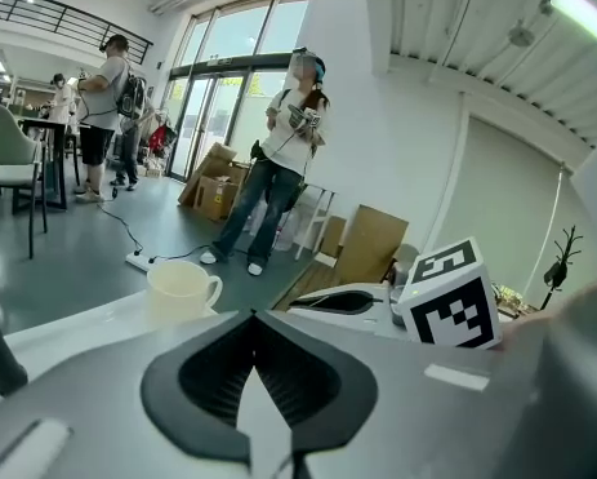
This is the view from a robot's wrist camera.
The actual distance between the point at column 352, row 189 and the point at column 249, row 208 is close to 1.42 m.
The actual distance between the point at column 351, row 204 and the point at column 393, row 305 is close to 2.32 m.
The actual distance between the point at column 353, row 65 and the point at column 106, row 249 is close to 3.24 m.
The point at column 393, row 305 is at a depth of 0.17 m.
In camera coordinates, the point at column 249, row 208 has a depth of 1.42 m.
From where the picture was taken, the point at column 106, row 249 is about 0.86 m away.
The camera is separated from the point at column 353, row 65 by 1.96 m.
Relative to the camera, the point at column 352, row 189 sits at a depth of 2.32 m.
